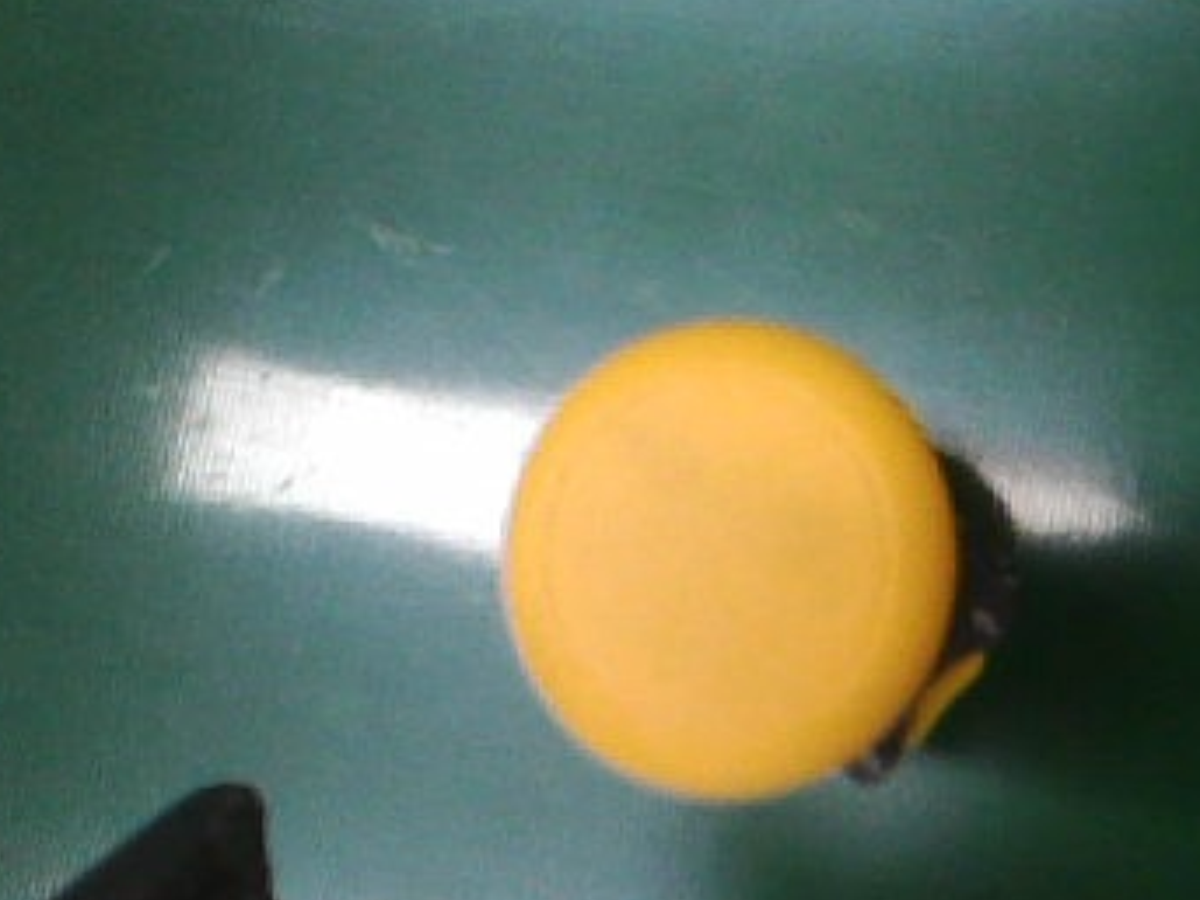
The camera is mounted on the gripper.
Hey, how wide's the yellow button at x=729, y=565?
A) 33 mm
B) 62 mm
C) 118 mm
A
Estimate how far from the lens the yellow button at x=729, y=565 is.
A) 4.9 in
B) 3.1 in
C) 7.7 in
A
